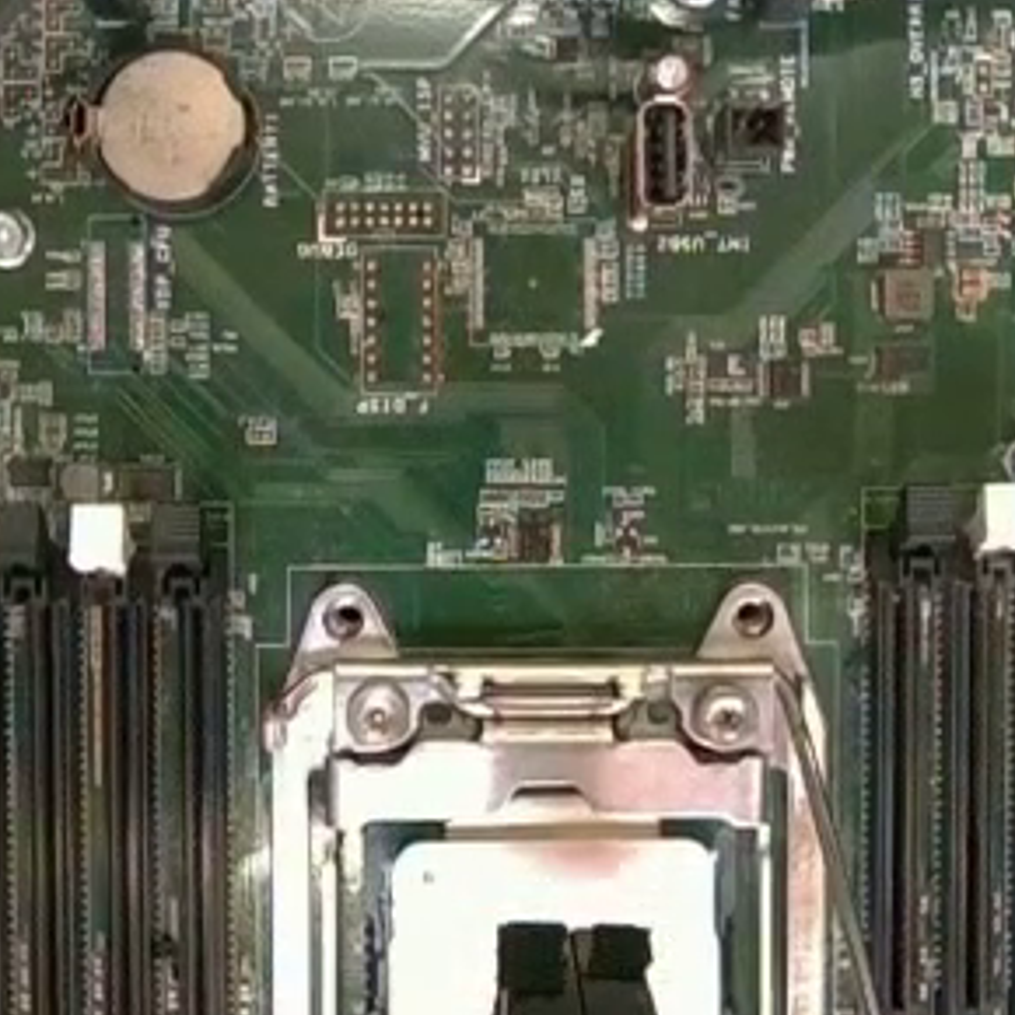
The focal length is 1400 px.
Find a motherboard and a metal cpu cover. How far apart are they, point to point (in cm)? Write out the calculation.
Motherboard: at (939, 509), depth ≈ 18.0 cm
Metal cpu cover: at (456, 796), depth ≈ 18.4 cm
Gap across the image ≈ 7.3 cm
Depth gap = 18.4 - 18.0 = 0.4 cm
Total distance = √(gap across the image² + depth gap²) = √(7.3² + 0.4²) = 7.3 cm
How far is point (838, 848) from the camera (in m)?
0.19
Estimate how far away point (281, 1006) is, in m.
0.19
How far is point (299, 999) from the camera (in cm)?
18.9
